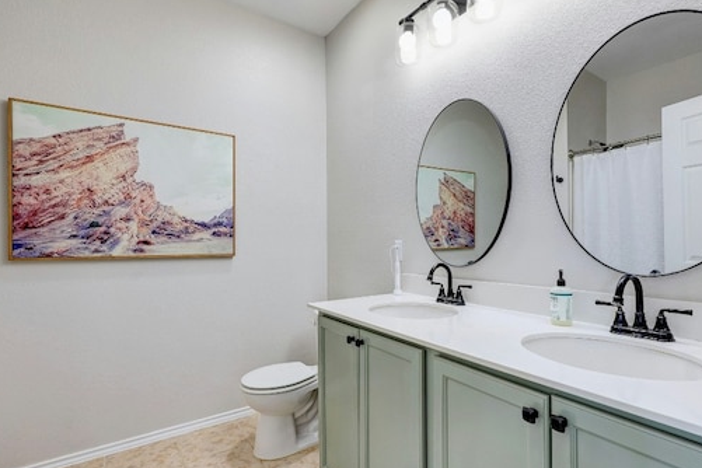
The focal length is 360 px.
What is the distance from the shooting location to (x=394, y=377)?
1.21m

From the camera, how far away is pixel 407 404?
115 cm

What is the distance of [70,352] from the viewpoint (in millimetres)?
2087

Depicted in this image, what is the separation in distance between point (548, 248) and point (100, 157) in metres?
2.35

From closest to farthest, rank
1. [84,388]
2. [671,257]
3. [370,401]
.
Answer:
1. [671,257]
2. [370,401]
3. [84,388]

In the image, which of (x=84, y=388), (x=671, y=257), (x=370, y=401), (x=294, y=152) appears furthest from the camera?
(x=294, y=152)

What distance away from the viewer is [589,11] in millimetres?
1242

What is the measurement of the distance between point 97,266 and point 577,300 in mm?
2417

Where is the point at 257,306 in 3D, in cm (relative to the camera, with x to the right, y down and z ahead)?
(-64, 51, 260)

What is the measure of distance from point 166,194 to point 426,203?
1.58m

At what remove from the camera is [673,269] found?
1007mm

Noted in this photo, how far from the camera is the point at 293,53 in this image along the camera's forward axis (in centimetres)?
279

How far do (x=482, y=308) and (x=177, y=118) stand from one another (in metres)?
2.12

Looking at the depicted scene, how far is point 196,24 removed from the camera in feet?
8.08

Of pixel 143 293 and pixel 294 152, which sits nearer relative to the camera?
pixel 143 293

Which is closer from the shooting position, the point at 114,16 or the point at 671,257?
the point at 671,257

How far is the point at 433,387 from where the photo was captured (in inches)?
42.1

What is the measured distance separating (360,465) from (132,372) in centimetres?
157

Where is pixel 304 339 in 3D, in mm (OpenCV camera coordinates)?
(-336, 811, 2776)

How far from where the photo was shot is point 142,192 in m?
2.26

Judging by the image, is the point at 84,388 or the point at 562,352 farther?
the point at 84,388

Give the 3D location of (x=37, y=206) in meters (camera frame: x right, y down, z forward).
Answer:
(-1.58, -0.13, 2.01)

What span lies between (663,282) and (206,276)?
7.79 ft
